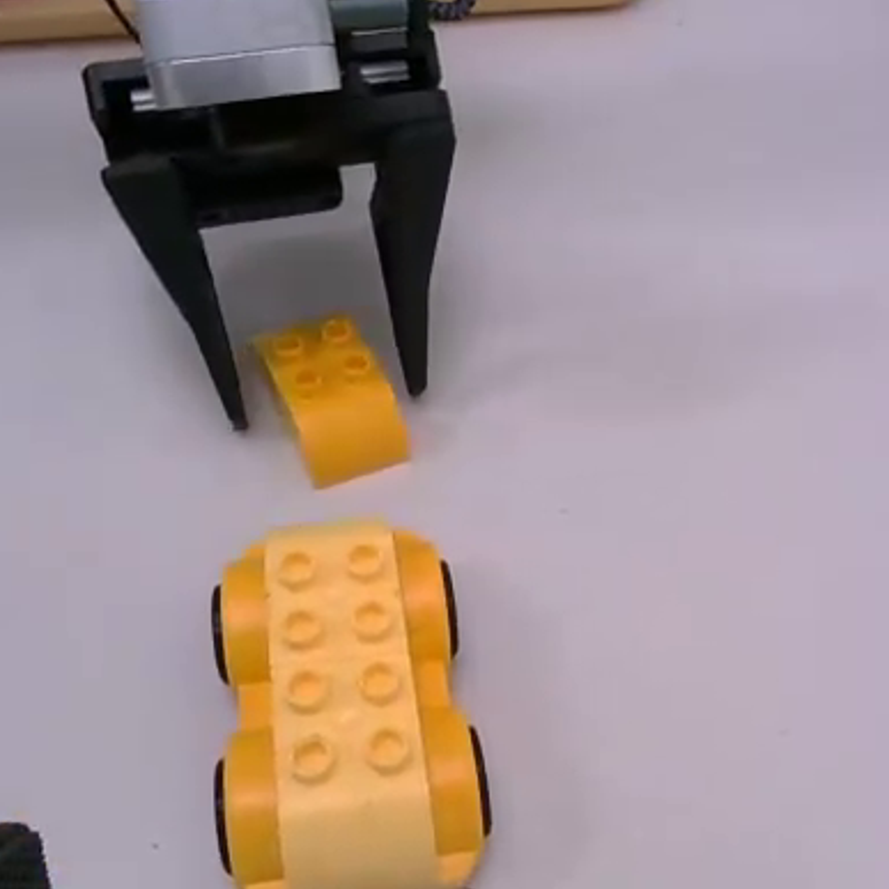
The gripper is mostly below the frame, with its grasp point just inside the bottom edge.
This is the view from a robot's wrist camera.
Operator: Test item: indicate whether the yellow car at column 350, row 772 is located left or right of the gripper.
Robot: Going by the photo, left.
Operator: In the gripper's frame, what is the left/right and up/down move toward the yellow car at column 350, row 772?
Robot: The gripper should go 2.7 centimetres left and 5.4 centimetres down.
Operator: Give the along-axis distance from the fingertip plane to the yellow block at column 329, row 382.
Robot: Approx. 20.2 centimetres.
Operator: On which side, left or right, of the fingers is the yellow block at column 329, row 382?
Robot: Left, judging by the image.
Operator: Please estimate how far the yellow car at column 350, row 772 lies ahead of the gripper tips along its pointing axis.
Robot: Still 7.9 centimetres.
